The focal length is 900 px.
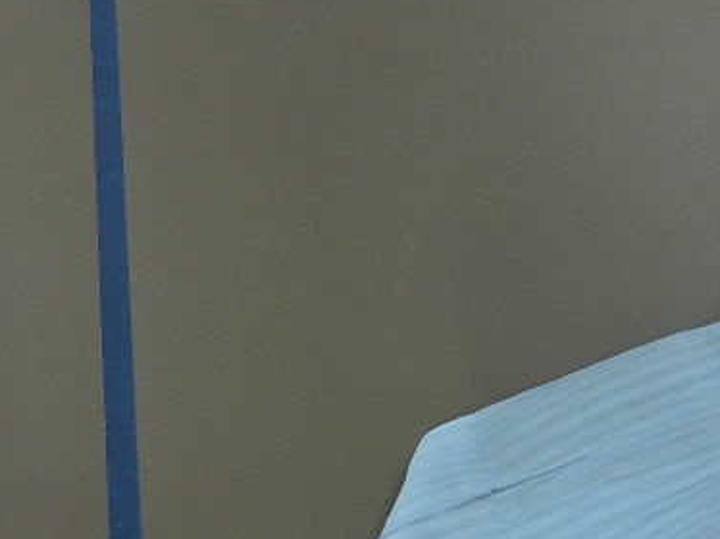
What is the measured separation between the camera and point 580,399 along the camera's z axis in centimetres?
29.7

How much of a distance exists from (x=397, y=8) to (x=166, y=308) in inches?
5.97

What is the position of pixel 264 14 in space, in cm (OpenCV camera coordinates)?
(-3.7, -9.9, 36.0)

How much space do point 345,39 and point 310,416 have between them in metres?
0.15

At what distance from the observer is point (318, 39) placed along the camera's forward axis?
356mm

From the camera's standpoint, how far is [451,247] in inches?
12.63

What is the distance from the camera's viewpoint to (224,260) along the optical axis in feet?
1.04

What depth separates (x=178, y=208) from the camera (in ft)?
1.06

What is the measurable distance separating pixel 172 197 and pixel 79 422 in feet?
0.28

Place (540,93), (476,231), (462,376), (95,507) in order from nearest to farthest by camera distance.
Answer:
1. (95,507)
2. (462,376)
3. (476,231)
4. (540,93)

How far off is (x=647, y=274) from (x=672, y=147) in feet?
0.18

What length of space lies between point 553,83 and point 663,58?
0.153 feet

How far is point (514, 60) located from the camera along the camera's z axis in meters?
0.35

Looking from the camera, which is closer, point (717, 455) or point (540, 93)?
point (717, 455)

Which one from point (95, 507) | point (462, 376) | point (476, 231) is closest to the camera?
point (95, 507)

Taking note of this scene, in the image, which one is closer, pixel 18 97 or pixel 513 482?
pixel 513 482

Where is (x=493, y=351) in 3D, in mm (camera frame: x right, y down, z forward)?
(46, 28, 305)

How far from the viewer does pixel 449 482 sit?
28.3cm

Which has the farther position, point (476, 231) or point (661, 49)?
point (661, 49)

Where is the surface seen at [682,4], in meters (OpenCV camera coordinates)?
(0.130, -0.107, 0.369)

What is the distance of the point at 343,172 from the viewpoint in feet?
1.09

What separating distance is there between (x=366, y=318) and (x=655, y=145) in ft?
0.43

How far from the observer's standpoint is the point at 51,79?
0.34 meters
